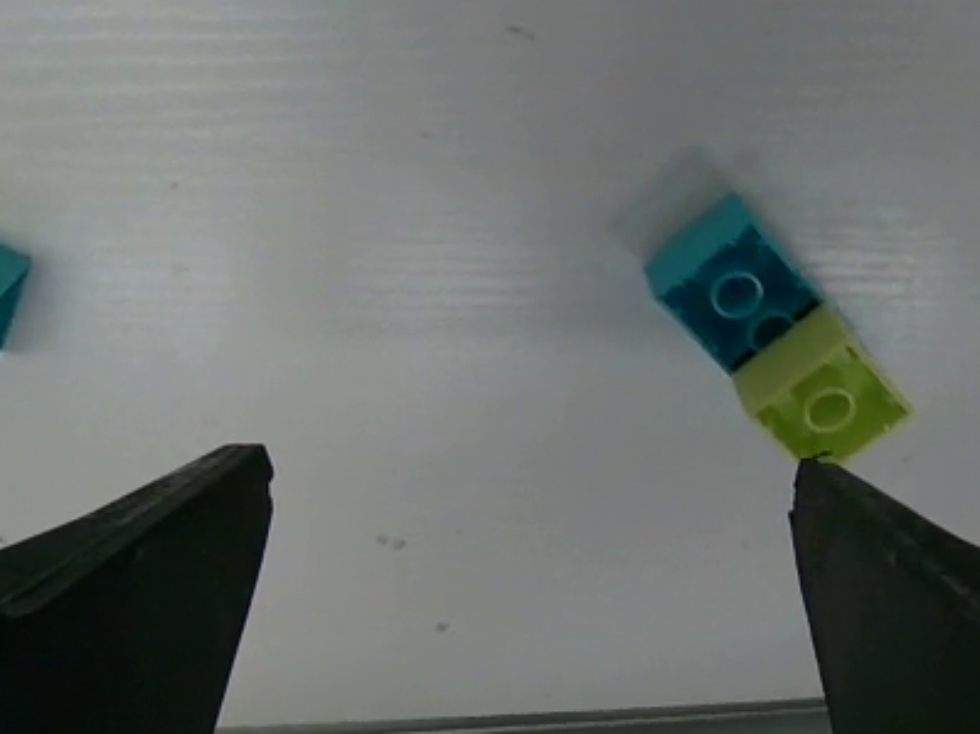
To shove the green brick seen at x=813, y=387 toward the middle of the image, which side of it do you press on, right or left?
Right

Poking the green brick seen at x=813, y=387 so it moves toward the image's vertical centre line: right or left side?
Right

